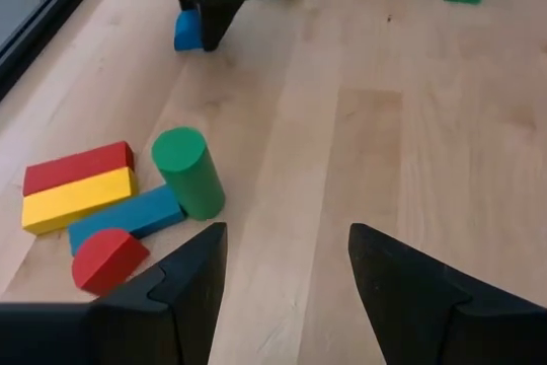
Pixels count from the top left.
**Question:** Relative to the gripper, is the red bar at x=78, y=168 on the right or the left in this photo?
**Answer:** left

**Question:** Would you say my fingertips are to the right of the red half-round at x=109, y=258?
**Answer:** yes

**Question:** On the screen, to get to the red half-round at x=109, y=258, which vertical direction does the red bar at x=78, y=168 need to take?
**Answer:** down

